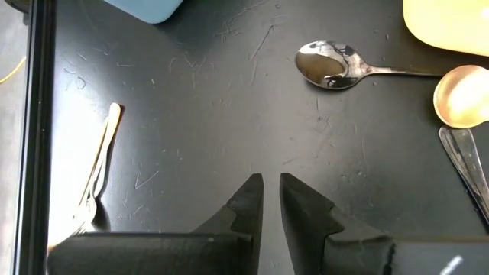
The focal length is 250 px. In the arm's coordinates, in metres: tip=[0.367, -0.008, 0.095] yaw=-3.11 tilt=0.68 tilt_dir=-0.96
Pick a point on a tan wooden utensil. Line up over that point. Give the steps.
Tan wooden utensil: at (102, 153)
Spot straight below the gripper: (310, 187)
Error right in the image ~ -0.251 m
Error up in the image ~ 0.043 m
Image right, in the arm's axes = (cos(yaw), sin(yaw)) = (cos(-3.11), sin(-3.11)) = (-1.000, -0.032)
Image up, in the arm's axes = (-sin(yaw), cos(yaw)) = (0.032, -1.000)
Move = error right * image right + error up * image up = -0.251 * (-1.000, -0.032) + 0.043 * (0.032, -1.000) = (0.252, -0.035) m
Target = tip + move = (0.367, -0.008) + (0.252, -0.035) = (0.619, -0.043) m
Length of the move = sqrt(0.252**2 + (-0.035)**2) = 0.254 m
Lined up before the move (within 0.02 m)? 0.254 >= 0.02, so no
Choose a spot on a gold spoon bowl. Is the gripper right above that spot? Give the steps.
Gold spoon bowl: at (461, 97)
Spot straight below the gripper: (310, 187)
Error right in the image ~ 0.102 m
Error up in the image ~ 0.056 m
Image right, in the arm's axes = (cos(yaw), sin(yaw)) = (cos(-3.11), sin(-3.11)) = (-1.000, -0.032)
Image up, in the arm's axes = (-sin(yaw), cos(yaw)) = (0.032, -1.000)
Move = error right * image right + error up * image up = 0.102 * (-1.000, -0.032) + 0.056 * (0.032, -1.000) = (-0.100, -0.059) m
Target = tip + move = (0.367, -0.008) + (-0.100, -0.059) = (0.267, -0.067) m
Length of the move = sqrt((-0.100)**2 + (-0.059)**2) = 0.116 m
Lined up (within 0.02 m)? 0.116 >= 0.02, so no
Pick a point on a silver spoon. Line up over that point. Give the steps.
Silver spoon: at (327, 66)
Spot straight below the gripper: (310, 187)
Error right in the image ~ 0.022 m
Error up in the image ~ 0.089 m
Image right, in the arm's axes = (cos(yaw), sin(yaw)) = (cos(-3.11), sin(-3.11)) = (-1.000, -0.032)
Image up, in the arm's axes = (-sin(yaw), cos(yaw)) = (0.032, -1.000)
Move = error right * image right + error up * image up = 0.022 * (-1.000, -0.032) + 0.089 * (0.032, -1.000) = (-0.019, -0.090) m
Target = tip + move = (0.367, -0.008) + (-0.019, -0.090) = (0.348, -0.098) m
Length of the move = sqrt((-0.019)**2 + (-0.090)**2) = 0.092 m
Lined up before the move (within 0.02 m)? 0.092 >= 0.02, so no
